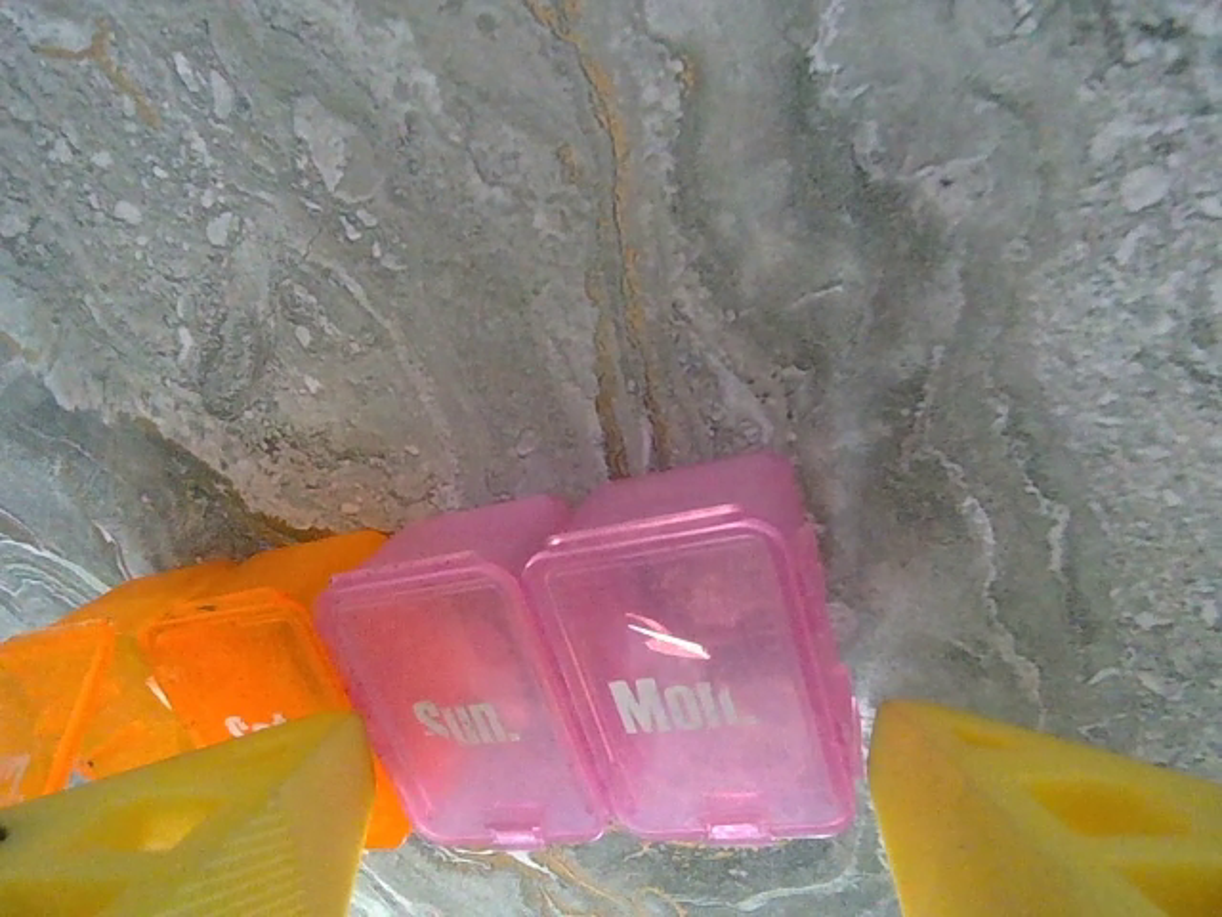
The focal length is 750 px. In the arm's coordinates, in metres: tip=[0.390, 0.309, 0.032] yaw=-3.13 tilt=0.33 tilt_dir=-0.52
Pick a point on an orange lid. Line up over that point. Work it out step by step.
Orange lid: pixel (52, 667)
Where the gripper would land: (622, 741)
Offset right in the image ≈ -0.076 m
Offset up in the image ≈ 0.007 m
Image right, in the arm's axes = (cos(yaw), sin(yaw)) = (cos(-3.13), sin(-3.13)) = (-1.000, -0.012)
Image up, in the arm's axes = (-sin(yaw), cos(yaw)) = (0.012, -1.000)
Move = offset right × image right + offset up × image up = -0.076 × (-1.000, -0.012) + 0.007 × (0.012, -1.000) = (0.076, -0.006) m
Target = tip + move = (0.390, 0.309) + (0.076, -0.006) = (0.466, 0.303) m
Distance to move = √(0.076² + (-0.006)²) = 0.076 m
Lined up already (within 0.02 m)? 0.076 ≥ 0.02, so no
